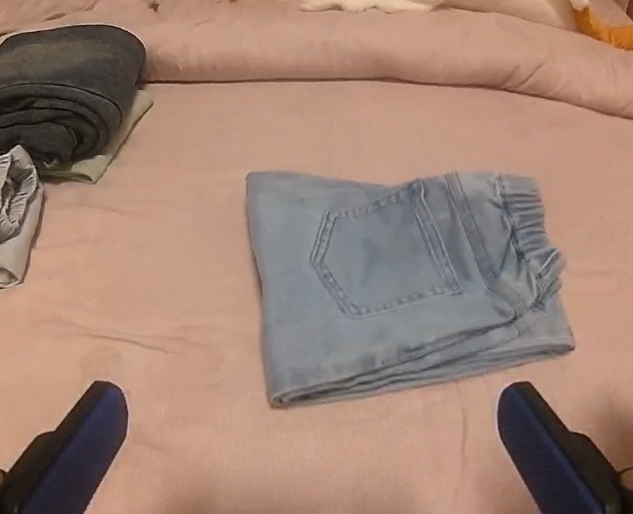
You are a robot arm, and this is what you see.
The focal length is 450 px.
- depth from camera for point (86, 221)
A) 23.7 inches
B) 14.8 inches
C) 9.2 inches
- B) 14.8 inches
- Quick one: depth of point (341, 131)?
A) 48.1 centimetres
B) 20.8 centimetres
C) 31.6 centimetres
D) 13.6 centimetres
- A) 48.1 centimetres
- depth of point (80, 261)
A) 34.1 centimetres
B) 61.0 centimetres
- A) 34.1 centimetres
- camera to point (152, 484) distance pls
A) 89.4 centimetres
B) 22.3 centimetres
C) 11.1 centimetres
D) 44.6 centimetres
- B) 22.3 centimetres
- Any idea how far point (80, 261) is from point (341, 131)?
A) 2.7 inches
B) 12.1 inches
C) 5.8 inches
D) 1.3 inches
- B) 12.1 inches
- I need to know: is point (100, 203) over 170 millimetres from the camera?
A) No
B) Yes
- B) Yes
